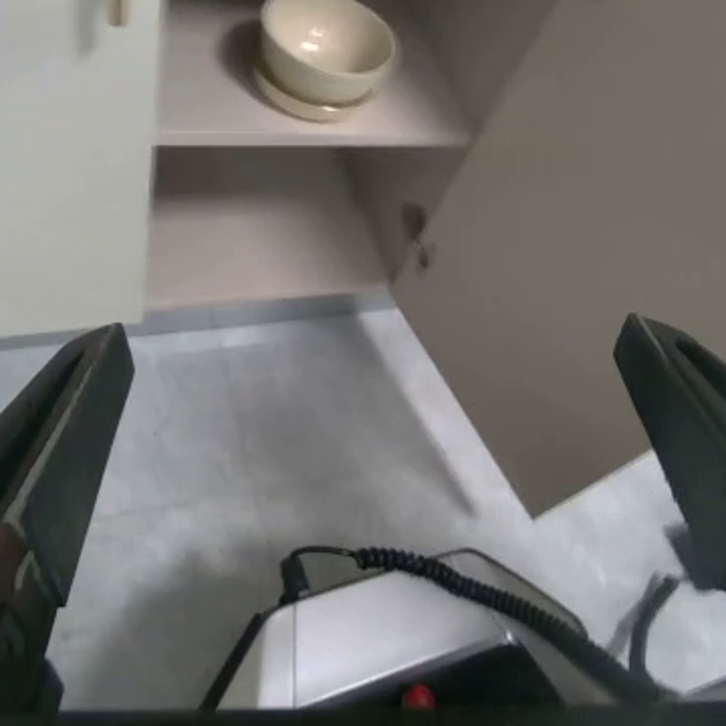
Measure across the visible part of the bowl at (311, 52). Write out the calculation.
Actual size ≈ 14.2 cm
Opposite edges: (263, 52), (398, 52)
Size in pixels = 398 - 263 = 135 px
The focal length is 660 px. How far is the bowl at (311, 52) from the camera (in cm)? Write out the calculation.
Depth = focal length × actual size / size in pixels = 660 × 14.2 / 135 = 69.4 cm
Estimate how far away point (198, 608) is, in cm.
84.6
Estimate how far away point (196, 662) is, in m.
0.82
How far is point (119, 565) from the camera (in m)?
0.84
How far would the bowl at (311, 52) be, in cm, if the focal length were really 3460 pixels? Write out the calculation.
Depth = focal length × actual size / size in pixels = 3460 × 14.2 / 135 = 363.9 cm
